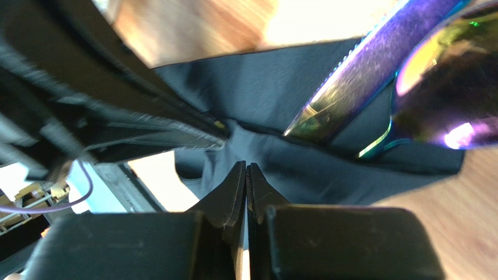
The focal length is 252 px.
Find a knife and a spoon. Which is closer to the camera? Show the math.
Knife: pixel (345, 87), depth ≈ 10.6 cm
Spoon: pixel (449, 87), depth ≈ 8.1 cm
Comparison: 8.1 < 10.6
Closer: spoon
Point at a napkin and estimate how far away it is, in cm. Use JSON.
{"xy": [268, 87], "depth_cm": 13.4}
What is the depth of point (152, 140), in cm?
15.5
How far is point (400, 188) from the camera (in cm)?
10.8
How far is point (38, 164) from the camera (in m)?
0.12
